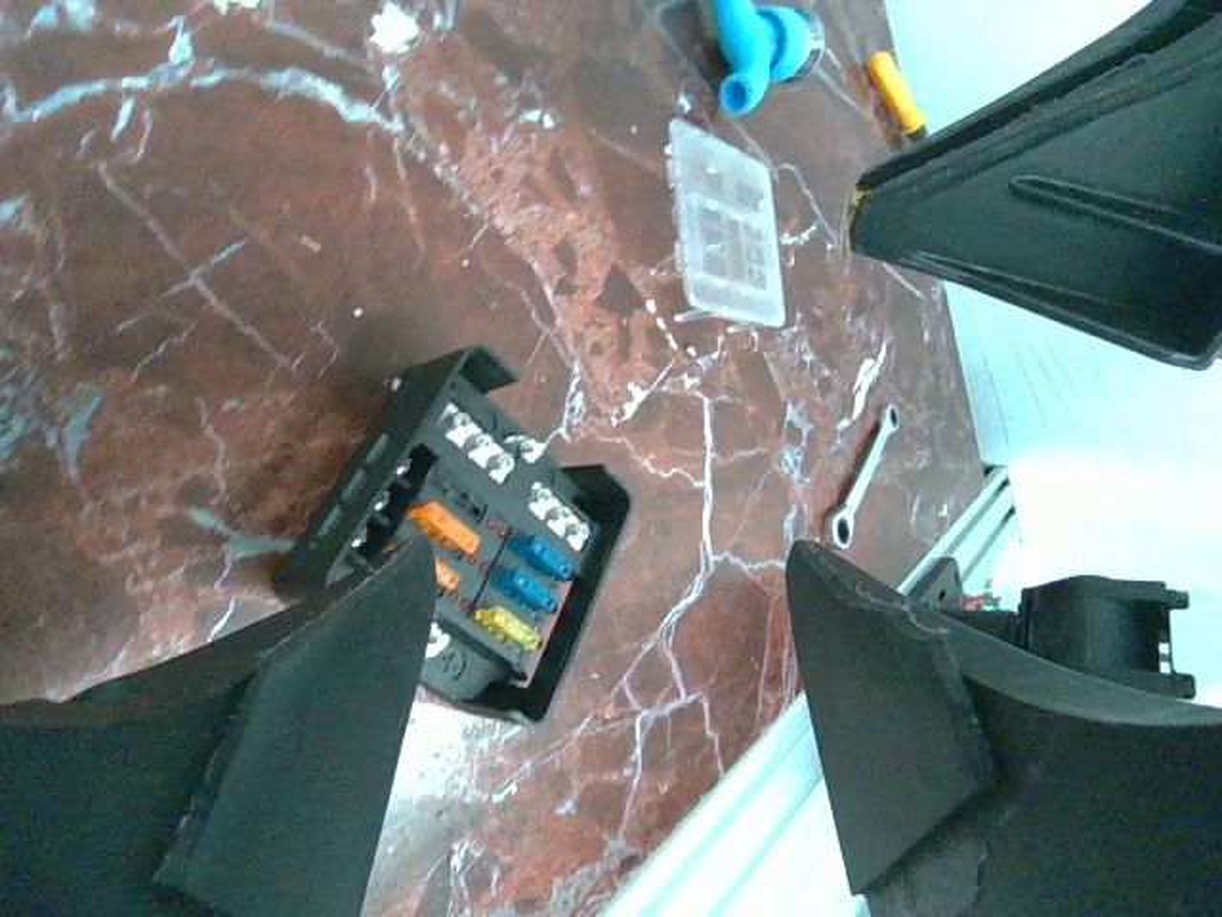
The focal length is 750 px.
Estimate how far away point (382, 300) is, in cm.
23.6
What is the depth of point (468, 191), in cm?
26.6
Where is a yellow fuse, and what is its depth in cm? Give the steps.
Position in the image: (499, 619)
Edge pixels: (481, 608), (536, 649)
Span in the image = sqrt((536 - 481)**2 + (649 - 608)**2) = 69 px
Actual span ~ 2.1 cm
Distance from the camera = focal length * actual span / span in the image = 750 * 2.1 / 69 = 22.8 cm
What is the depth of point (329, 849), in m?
0.104
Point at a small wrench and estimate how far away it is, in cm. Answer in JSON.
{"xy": [842, 520], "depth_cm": 43.7}
